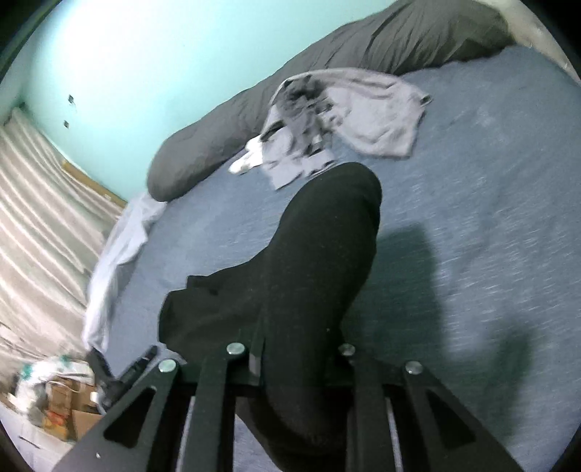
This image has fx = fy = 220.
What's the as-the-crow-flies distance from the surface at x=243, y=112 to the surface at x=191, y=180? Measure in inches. 15.4in
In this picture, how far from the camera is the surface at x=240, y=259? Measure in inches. 17.6in
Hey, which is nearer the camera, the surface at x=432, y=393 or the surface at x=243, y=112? the surface at x=432, y=393
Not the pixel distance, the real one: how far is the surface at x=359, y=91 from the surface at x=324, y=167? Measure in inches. 11.6in
